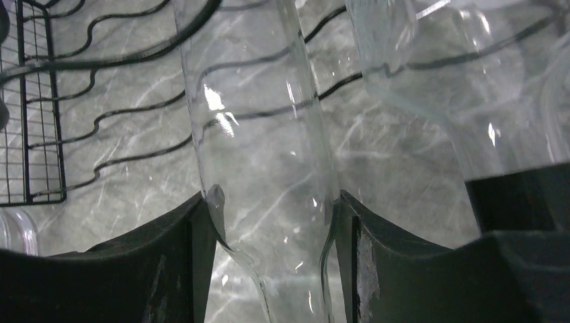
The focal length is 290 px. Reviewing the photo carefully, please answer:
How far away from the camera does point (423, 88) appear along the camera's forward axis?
15.4 cm

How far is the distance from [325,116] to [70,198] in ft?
0.775

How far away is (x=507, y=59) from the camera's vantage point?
0.467 ft

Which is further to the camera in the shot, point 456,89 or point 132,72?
point 132,72

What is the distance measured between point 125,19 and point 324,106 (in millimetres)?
197

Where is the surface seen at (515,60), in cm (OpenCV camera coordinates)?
(11.1, -4.9, 14.1)

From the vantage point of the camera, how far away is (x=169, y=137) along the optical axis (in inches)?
8.61

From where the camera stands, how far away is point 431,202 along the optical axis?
0.151 meters

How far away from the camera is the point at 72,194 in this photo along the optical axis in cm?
25.4

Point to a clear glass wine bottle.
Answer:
(268, 135)

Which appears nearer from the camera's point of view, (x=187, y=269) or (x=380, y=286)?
(x=380, y=286)

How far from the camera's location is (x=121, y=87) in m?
0.242

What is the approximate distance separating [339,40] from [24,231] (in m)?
0.314

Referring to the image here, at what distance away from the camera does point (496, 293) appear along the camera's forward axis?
3.5cm

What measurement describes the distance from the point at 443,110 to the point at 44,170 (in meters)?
0.331

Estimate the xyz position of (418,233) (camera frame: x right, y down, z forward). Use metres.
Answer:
(0.067, 0.038, 0.152)

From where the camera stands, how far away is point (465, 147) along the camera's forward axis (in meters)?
0.148

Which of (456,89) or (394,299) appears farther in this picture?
(456,89)

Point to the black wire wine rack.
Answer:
(134, 110)
